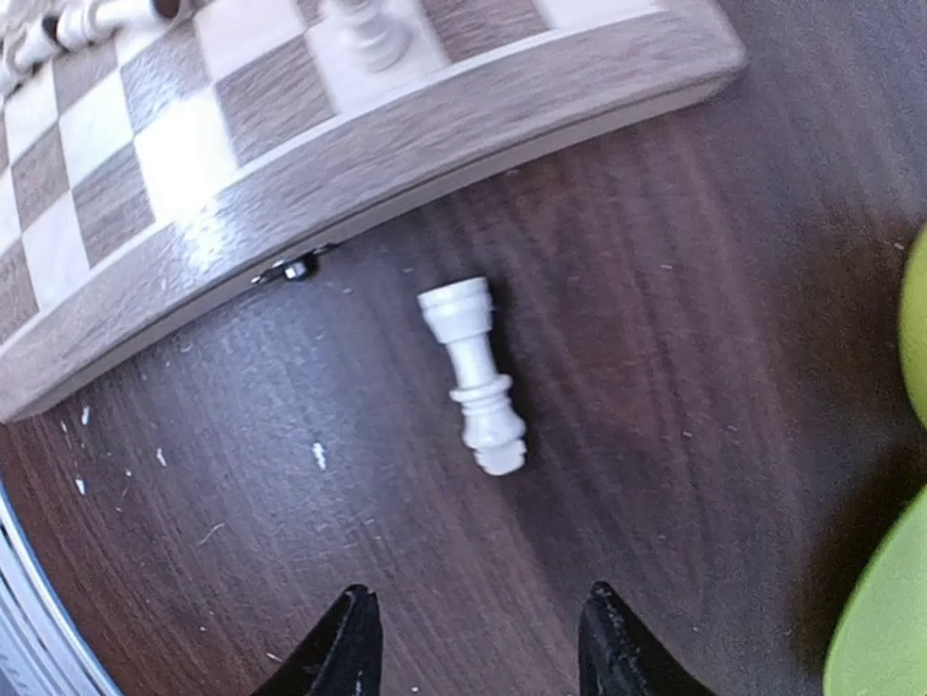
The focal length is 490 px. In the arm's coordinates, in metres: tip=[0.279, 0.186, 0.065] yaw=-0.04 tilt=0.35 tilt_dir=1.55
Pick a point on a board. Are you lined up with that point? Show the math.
Board: pixel (362, 163)
Going straight down, the gripper lands at: (479, 508)
Offset right in the picture: about -0.027 m
Offset up in the picture: about 0.098 m
Picture right, in the arm's axes = (cos(yaw), sin(yaw)) = (cos(-0.04), sin(-0.04)) = (0.999, -0.040)
Picture up, in the arm's axes = (-sin(yaw), cos(yaw)) = (0.040, 0.999)
Move = offset right * picture right + offset up * picture up = -0.027 * (0.999, -0.040) + 0.098 * (0.040, 0.999) = (-0.023, 0.099) m
New position = tip + move = (0.279, 0.186) + (-0.023, 0.099) = (0.256, 0.285) m
Distance to move = sqrt((-0.023)^2 + 0.099^2) = 0.102 m
Lined up (within 0.02 m)? 0.102 >= 0.02, so no
